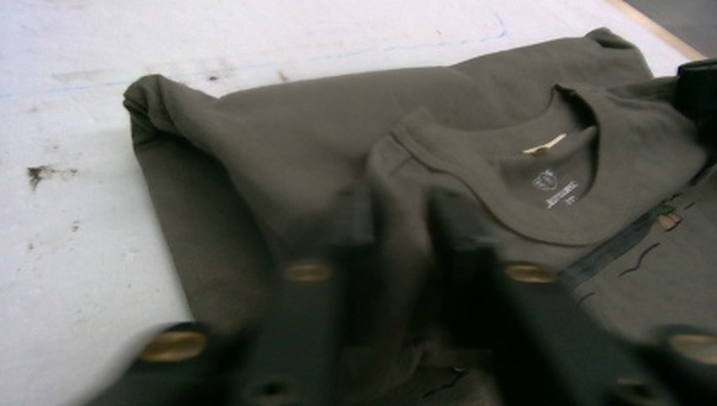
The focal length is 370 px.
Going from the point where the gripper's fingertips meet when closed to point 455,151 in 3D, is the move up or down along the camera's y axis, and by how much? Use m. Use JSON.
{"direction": "up", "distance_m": 0.030}

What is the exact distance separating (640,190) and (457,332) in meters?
0.151

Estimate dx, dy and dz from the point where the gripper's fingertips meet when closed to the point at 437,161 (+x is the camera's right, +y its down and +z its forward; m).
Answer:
(0.021, -0.024, 0.030)

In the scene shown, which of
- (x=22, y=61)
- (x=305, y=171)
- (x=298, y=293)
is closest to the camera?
(x=298, y=293)

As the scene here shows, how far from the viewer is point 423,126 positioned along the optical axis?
0.158 m

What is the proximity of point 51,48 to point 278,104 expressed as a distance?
0.102m

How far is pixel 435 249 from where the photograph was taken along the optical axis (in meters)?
0.090

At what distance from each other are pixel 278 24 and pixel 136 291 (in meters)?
0.160

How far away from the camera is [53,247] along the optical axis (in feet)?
0.348

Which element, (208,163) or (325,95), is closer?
(208,163)

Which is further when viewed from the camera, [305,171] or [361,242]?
[305,171]

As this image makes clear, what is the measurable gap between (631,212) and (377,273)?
14.1 centimetres

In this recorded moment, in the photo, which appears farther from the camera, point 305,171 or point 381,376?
point 305,171

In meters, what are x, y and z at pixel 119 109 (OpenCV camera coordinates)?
(-0.093, -0.037, 0.141)

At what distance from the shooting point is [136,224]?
4.59 inches

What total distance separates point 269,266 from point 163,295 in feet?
0.111

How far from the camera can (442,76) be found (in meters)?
0.178

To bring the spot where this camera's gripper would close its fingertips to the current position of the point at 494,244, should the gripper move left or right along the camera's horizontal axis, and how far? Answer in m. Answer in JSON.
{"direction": "right", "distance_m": 0.019}

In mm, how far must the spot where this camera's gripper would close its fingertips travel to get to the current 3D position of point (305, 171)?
32

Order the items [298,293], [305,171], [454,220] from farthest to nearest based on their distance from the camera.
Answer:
[305,171] > [454,220] > [298,293]

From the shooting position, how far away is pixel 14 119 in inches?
5.01

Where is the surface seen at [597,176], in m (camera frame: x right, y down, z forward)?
(0.114, -0.013, 0.175)

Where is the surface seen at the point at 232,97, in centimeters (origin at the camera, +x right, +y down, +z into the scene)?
(-4.6, -3.9, 13.3)

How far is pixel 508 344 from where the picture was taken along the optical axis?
0.065 meters

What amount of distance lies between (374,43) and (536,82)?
95 millimetres

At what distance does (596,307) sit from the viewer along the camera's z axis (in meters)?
0.137

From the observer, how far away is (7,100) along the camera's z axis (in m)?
0.131
